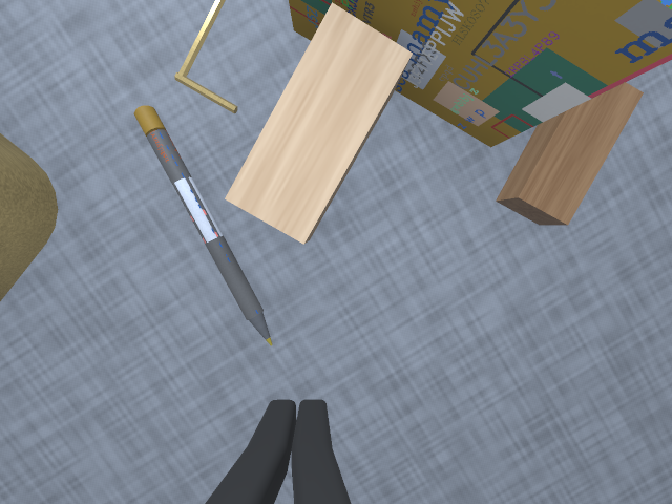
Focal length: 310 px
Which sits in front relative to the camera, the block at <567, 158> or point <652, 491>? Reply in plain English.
The block at <567, 158>, it seems.
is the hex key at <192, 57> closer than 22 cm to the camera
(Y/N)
Y.
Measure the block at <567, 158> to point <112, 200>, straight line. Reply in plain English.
19.7 cm or so.
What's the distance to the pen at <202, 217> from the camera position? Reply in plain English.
Its depth is about 13.6 cm.
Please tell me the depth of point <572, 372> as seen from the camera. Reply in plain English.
I'd estimate 15.5 cm.
